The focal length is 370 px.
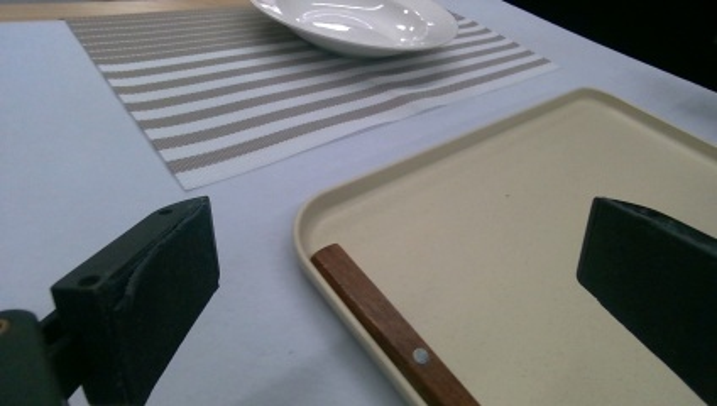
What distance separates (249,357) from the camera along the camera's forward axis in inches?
5.54

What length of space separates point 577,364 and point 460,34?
1.364 feet

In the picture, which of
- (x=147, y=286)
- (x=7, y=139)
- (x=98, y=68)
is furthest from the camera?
(x=98, y=68)

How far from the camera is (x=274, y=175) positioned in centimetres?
21.6

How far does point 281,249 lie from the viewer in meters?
0.179

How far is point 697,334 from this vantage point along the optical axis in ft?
0.221

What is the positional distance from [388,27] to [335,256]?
327 mm

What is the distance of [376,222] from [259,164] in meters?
0.079

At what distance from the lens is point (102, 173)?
0.633ft

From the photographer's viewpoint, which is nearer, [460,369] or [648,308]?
[648,308]

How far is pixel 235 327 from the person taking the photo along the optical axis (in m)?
0.148

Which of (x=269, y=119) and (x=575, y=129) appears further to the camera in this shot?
(x=575, y=129)

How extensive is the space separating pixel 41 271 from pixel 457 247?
0.190 meters

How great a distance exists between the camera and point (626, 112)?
36.1 centimetres

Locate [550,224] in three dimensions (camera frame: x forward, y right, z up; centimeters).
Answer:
(22.6, 11.9, -1.3)

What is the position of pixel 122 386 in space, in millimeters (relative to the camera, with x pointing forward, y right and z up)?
(58, -37, -29)

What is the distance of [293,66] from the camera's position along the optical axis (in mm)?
317

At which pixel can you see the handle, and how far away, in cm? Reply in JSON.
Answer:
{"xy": [381, 322], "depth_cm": 14.4}
